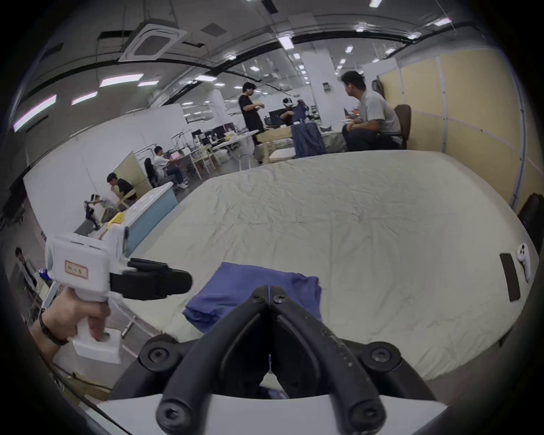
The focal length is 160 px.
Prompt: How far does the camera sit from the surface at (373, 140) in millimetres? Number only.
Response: 1065

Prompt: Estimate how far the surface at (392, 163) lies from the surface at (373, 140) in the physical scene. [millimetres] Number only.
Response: 553

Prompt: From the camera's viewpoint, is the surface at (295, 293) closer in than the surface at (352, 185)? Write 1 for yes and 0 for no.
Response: 1

